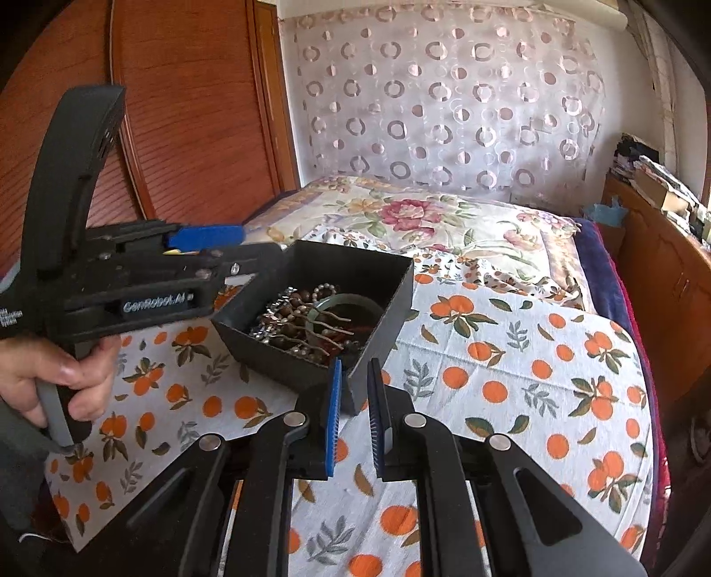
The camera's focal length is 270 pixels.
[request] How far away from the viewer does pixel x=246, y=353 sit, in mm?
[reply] That's 201mm.
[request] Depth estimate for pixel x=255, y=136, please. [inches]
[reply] It's roughly 41.2in from the lens.
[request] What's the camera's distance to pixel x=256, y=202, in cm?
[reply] Depth: 118.6cm.
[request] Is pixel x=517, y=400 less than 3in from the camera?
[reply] no
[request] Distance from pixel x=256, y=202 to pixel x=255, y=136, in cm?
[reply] My estimate is 32.7cm.
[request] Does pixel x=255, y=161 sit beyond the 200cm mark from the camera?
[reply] no
